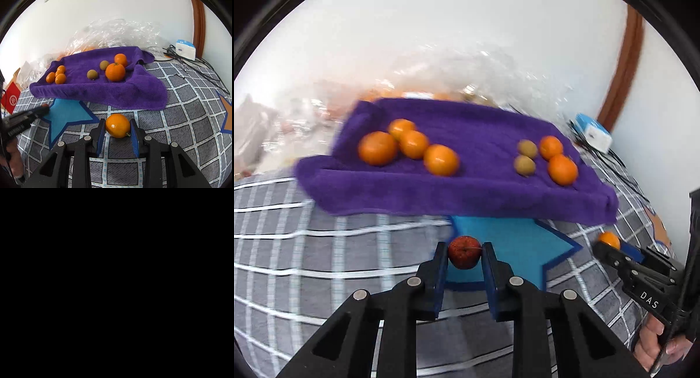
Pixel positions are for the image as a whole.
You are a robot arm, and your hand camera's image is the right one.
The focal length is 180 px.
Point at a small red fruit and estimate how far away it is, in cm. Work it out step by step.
Position in the image: (464, 251)
Opposite edges: (464, 235), (464, 269)
Apparent span = 269 - 235 = 34 px
Actual span ≈ 2.3 cm
Distance from the camera = focal length * actual span / apparent span = 180 * 2.3 / 34 = 12.2 cm
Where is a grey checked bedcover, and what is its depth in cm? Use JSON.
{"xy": [321, 256], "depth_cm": 10.8}
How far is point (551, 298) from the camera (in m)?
0.067
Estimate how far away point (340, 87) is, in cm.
23.5
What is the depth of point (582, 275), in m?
0.140
